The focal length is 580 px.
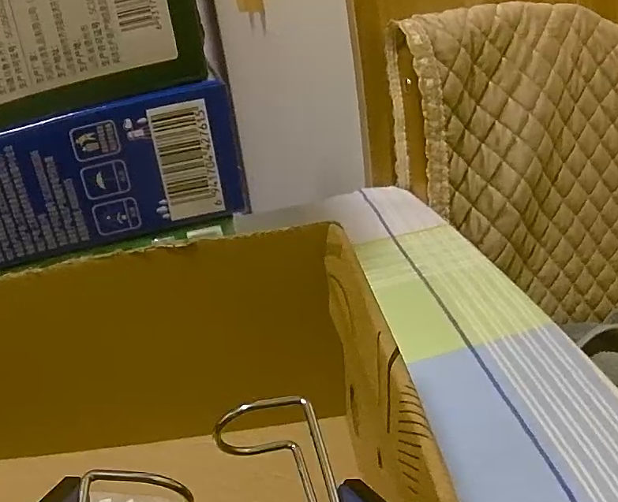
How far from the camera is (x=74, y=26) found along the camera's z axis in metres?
0.313

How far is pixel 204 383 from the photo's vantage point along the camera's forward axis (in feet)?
1.049

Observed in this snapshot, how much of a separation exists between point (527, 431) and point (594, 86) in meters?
0.465

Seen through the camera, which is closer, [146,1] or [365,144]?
[146,1]

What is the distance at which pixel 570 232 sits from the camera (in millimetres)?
663

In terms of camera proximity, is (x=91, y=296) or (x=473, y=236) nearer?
(x=91, y=296)

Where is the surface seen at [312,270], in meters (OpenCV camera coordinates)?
(0.002, 0.010, 0.296)

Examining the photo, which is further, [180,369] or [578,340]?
[578,340]

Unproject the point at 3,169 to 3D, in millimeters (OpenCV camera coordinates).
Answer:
(-187, -57, 334)

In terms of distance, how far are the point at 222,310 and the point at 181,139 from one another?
120 millimetres

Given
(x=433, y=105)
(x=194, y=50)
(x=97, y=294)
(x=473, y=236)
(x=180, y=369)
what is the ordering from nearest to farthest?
(x=97, y=294) < (x=180, y=369) < (x=194, y=50) < (x=433, y=105) < (x=473, y=236)

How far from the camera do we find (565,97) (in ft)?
1.995

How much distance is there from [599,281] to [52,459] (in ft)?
2.159

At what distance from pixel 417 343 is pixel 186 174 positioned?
0.637 feet

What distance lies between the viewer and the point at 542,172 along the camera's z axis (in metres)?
0.623

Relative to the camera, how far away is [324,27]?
65.1cm

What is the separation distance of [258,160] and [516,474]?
1008mm

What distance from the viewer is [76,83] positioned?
13.00 inches

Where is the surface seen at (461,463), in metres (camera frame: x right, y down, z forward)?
(0.088, 0.115, 0.309)

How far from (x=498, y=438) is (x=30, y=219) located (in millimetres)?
320

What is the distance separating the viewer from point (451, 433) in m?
0.330

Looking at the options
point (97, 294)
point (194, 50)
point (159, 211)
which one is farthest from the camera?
point (159, 211)

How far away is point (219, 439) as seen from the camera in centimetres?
33.2
